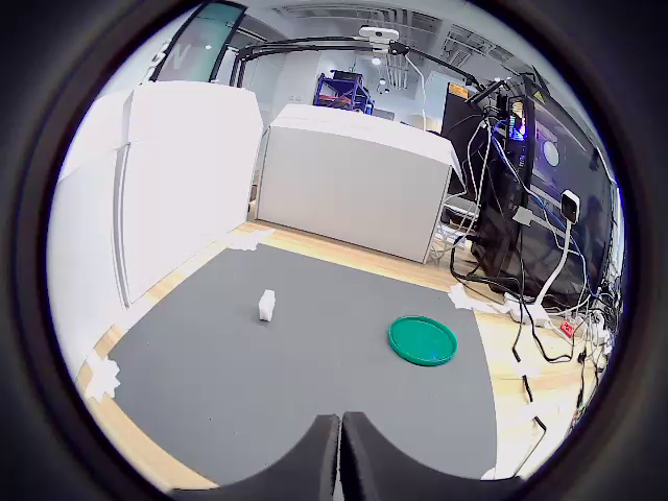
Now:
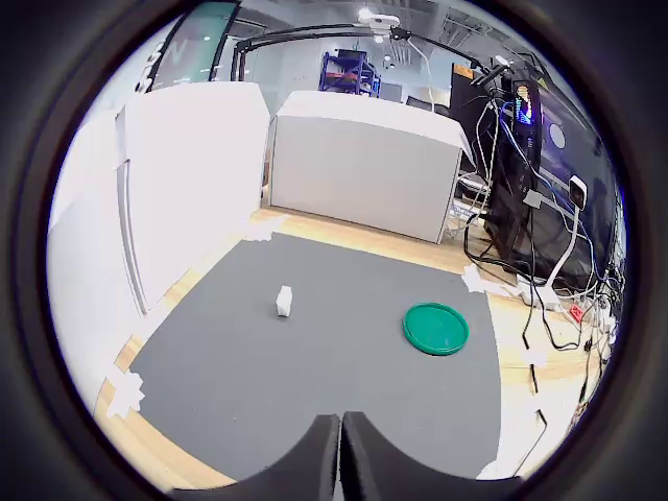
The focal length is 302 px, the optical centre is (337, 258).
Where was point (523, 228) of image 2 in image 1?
[511, 248]
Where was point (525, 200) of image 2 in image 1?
[515, 218]
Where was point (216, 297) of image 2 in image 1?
[199, 299]
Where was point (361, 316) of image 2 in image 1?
[345, 326]
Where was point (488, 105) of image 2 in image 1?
[481, 124]
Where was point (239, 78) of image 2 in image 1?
[238, 85]
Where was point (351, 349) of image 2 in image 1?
[335, 356]
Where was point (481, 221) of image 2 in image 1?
[468, 244]
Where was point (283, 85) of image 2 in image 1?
[276, 105]
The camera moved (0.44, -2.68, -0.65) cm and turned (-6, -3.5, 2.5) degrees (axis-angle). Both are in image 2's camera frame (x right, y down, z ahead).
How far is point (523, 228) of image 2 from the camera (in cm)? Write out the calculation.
In image 1: (511, 248)
Lens distortion: too large to triangulate
Depth ≈ 42.6 cm
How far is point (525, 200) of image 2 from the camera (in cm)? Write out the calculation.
In image 1: (515, 218)
Lens distortion: too large to triangulate
Depth ≈ 39.8 cm
